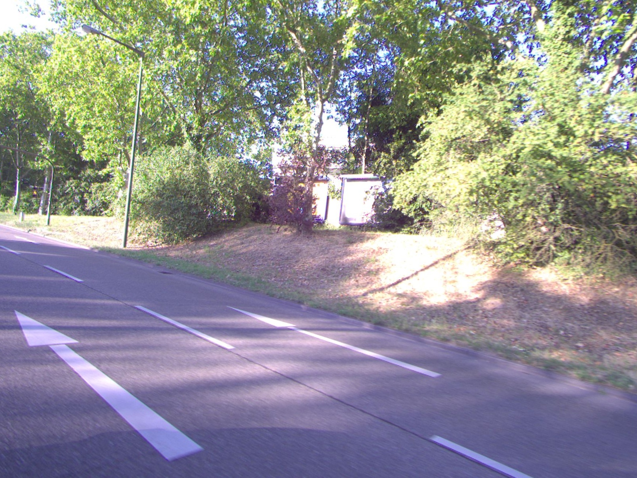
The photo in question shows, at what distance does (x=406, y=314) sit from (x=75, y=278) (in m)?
8.25

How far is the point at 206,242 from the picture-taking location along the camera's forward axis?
20794mm

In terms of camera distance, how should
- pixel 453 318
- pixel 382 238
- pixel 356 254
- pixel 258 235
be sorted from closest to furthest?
pixel 453 318
pixel 356 254
pixel 382 238
pixel 258 235

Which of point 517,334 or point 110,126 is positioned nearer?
point 517,334

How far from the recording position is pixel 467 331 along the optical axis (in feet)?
26.4

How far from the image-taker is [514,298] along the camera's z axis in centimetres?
979

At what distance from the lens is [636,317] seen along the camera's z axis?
27.5 ft

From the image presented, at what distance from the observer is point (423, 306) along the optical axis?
10.1 m

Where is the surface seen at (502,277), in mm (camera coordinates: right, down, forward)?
(5217, 1036, 11047)

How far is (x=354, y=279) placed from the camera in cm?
1283

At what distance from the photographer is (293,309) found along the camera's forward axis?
9.61 metres

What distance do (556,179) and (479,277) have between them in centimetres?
378

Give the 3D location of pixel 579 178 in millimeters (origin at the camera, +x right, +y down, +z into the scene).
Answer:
(5900, -1317, 8802)

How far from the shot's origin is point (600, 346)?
24.4ft

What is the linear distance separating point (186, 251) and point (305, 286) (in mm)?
9424

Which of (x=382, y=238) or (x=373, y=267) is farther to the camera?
(x=382, y=238)

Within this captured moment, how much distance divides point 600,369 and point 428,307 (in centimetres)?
416

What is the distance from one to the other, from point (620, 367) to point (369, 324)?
14.7 ft

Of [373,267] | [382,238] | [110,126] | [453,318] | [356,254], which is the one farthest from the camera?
[110,126]

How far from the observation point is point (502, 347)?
23.6 feet

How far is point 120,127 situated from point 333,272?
22847 millimetres

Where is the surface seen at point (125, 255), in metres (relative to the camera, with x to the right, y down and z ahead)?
(-8.36, 0.71, 17.14)

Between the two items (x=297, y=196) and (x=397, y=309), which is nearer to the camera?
(x=397, y=309)
